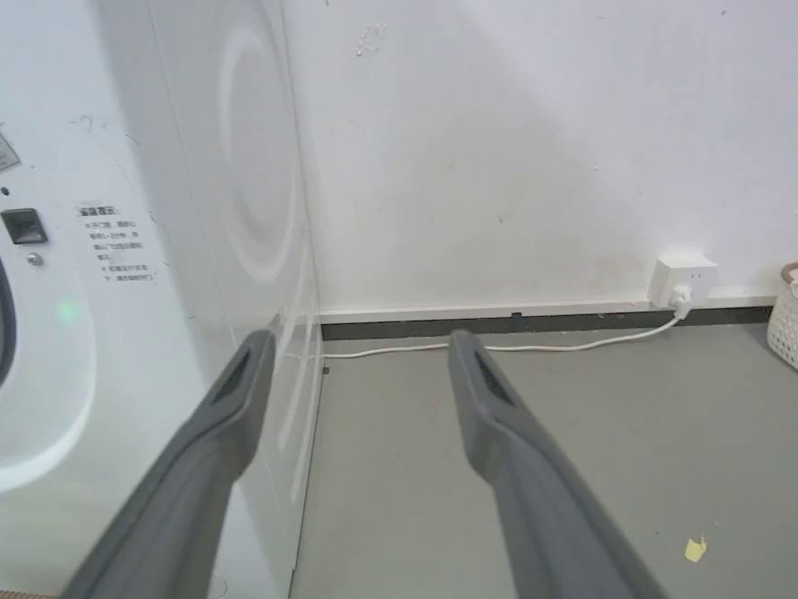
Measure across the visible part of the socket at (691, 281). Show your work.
Real size ≈ 11.1 cm
Edges: (651, 281), (714, 281)
Size in the image = 714 - 651 = 63 px
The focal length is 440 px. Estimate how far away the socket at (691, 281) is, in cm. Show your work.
Distance = focal length × real size / size in the image = 440 × 11.1 / 63 = 77.5 cm
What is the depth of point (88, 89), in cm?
20.5
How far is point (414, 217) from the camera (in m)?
0.787
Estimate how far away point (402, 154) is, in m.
0.730
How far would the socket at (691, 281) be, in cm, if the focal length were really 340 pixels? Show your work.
Distance = focal length × real size / size in the image = 340 × 11.1 / 63 = 59.9 cm
